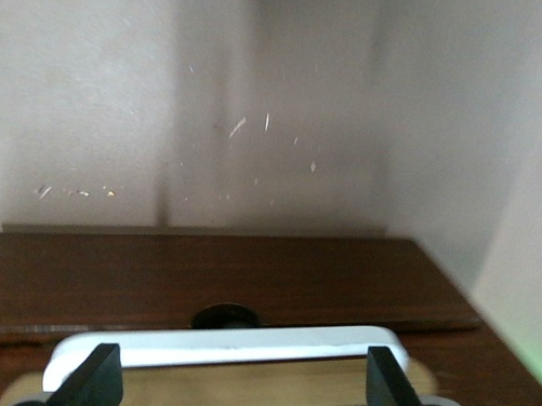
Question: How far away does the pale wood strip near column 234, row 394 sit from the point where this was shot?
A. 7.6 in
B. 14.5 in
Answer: A

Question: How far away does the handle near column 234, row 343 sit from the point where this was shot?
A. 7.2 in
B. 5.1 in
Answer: A

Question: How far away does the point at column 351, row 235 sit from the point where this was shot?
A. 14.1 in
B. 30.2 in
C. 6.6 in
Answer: A

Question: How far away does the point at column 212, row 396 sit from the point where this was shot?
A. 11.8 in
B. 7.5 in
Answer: B

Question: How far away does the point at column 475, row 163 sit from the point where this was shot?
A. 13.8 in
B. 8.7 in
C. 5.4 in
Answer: A

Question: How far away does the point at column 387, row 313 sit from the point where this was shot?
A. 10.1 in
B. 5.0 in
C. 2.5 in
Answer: A

